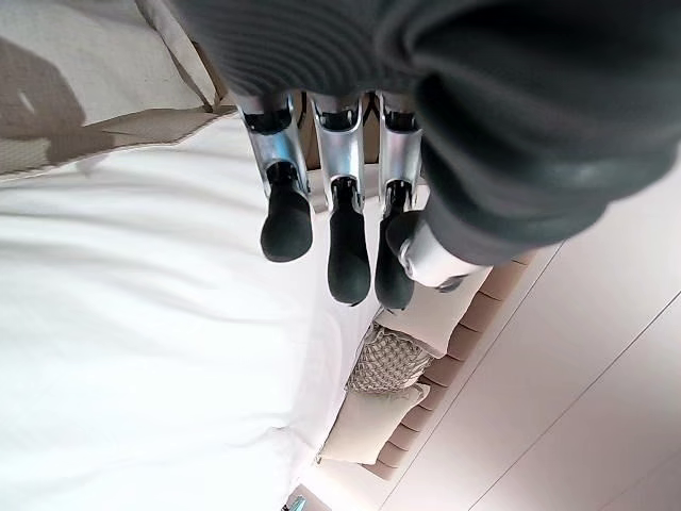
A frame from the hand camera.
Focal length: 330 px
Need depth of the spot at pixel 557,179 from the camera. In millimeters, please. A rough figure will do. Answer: 69 millimeters
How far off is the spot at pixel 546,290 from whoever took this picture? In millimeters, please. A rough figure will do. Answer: 1164 millimeters
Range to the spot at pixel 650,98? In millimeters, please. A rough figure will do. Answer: 56 millimeters
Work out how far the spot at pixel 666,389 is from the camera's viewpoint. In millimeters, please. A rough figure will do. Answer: 1153 millimeters
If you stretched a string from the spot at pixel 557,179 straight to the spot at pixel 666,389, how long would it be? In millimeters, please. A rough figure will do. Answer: 1576 millimeters
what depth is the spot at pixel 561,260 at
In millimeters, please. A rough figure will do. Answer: 1137 millimeters
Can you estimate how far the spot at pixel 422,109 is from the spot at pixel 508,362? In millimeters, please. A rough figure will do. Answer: 1357 millimeters
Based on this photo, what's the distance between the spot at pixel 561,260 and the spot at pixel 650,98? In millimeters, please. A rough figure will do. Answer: 1274 millimeters
